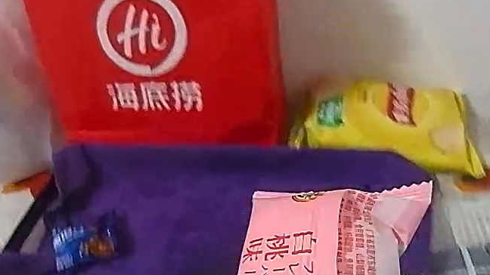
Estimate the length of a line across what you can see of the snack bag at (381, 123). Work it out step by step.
Real size: about 16.3 cm
Edges: (305, 116), (467, 133)
Size in pixels = sqrt((467 - 305)^2 + (133 - 116)^2) = 163 px
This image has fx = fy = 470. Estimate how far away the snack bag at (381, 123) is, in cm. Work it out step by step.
Distance = focal length * real size / size in pixels = 470 * 16.3 / 163 = 47.0 cm
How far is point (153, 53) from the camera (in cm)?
38.0
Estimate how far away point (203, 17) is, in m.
0.36
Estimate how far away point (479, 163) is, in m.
0.44
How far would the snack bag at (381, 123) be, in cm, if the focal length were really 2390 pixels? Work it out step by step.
Distance = focal length * real size / size in pixels = 2390 * 16.3 / 163 = 239.0 cm
